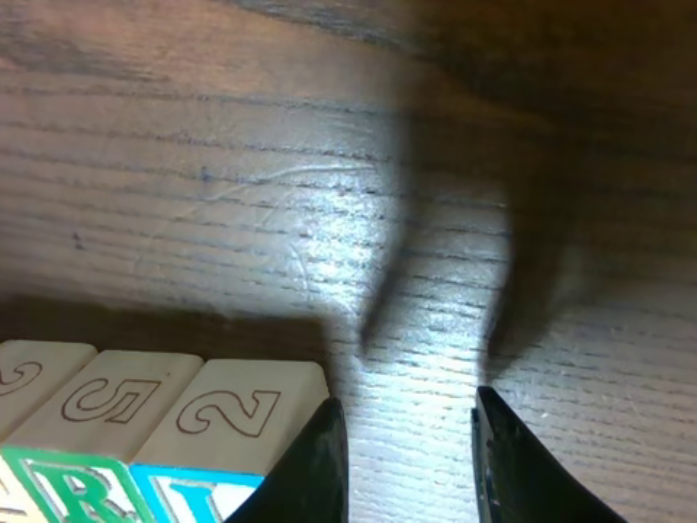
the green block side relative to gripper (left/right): left
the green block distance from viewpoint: 9.5 centimetres
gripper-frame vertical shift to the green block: 1.0 centimetres down
